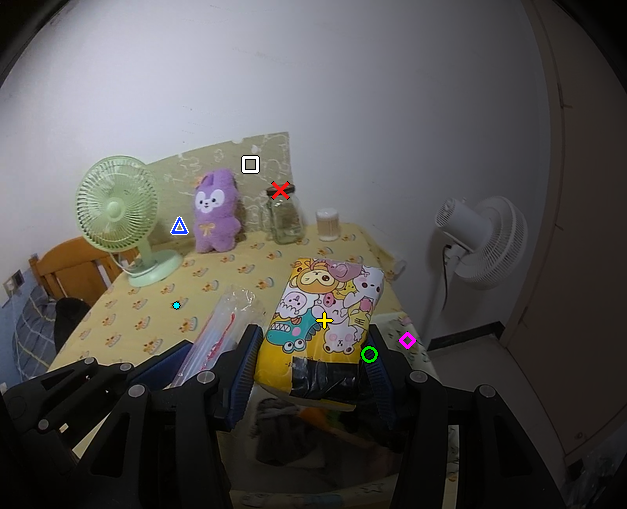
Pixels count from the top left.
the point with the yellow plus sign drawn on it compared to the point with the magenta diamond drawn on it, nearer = the point with the yellow plus sign drawn on it
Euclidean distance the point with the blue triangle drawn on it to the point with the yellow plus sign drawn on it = 724 mm
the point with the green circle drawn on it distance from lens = 97 mm
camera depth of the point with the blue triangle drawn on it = 673 mm
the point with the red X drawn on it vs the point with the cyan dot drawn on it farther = the point with the red X drawn on it
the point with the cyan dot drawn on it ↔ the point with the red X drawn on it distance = 341 mm
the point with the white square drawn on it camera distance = 605 mm
